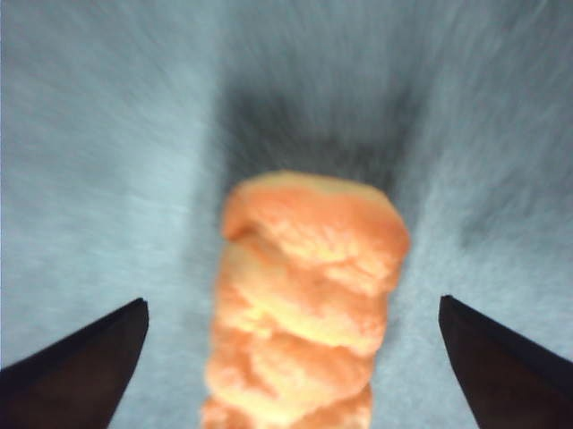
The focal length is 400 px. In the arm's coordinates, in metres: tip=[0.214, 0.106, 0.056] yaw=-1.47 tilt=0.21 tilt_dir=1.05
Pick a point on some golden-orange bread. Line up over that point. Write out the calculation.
Golden-orange bread: at (304, 296)
Going straight down, the gripper lands at: (296, 310)
Error right in the picture ~ 0.001 m
Error up in the picture ~ 0.005 m
Picture right, in the arm's axes = (cos(yaw), sin(yaw)) = (cos(-1.47), sin(-1.47)) = (0.101, -0.995)
Picture up, in the arm's axes = (-sin(yaw), cos(yaw)) = (0.995, 0.101)
Move = error right * picture right + error up * picture up = 0.001 * (0.101, -0.995) + 0.005 * (0.995, 0.101) = (0.005, 0.000) m
New position = tip + move = (0.214, 0.106) + (0.005, 0.000) = (0.219, 0.106) m
Distance to move = sqrt(0.005**2 + 0.000**2) = 0.005 m
Lined up before moving (within 0.02 m)? 0.005 < 0.02, so yes
